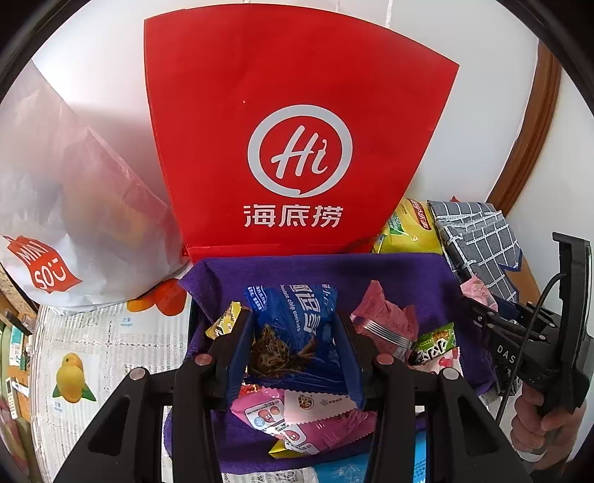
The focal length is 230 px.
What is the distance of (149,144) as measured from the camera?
219 mm

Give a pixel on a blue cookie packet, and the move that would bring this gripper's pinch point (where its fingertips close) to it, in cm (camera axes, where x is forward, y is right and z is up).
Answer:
(293, 327), offset (-2.8, 0.1, 0.3)

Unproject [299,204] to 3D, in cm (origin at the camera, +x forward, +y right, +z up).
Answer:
(20.7, 0.6, 4.9)

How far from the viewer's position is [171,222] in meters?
0.243

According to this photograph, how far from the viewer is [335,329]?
102mm

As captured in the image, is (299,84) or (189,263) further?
(189,263)

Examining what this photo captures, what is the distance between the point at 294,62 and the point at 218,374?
6.71 inches

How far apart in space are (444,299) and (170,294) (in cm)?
35.4

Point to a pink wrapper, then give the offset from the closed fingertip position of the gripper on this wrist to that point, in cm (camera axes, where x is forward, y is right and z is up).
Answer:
(386, 323), offset (5.8, 8.5, -2.5)

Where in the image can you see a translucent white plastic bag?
(67,208)

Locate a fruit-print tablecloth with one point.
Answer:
(93, 353)

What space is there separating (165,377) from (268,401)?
10.0 centimetres

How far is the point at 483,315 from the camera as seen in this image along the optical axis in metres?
0.151

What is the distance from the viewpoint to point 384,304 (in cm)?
20.0

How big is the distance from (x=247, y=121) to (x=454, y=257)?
32.2 centimetres

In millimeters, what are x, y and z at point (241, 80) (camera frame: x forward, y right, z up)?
(111, -33, 114)

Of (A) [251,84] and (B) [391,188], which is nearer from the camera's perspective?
(A) [251,84]

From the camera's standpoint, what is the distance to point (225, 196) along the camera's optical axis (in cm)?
18.7

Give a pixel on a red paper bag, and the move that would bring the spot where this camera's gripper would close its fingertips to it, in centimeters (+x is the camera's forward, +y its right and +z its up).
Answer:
[297, 149], offset (3.1, 0.4, 11.8)

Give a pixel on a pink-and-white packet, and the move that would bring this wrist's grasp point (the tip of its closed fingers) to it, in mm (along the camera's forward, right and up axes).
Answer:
(297, 416), offset (-3, 3, -72)

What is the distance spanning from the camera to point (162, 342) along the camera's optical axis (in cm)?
20.4

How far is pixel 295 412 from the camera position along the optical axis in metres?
0.128
